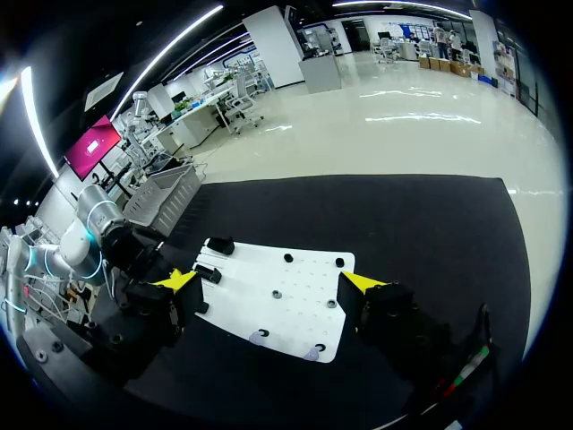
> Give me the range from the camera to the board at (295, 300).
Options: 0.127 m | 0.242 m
0.242 m
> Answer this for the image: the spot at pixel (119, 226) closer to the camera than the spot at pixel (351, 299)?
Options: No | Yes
No
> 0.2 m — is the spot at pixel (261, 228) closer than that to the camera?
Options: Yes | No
No
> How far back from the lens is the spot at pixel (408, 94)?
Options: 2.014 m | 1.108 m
2.014 m
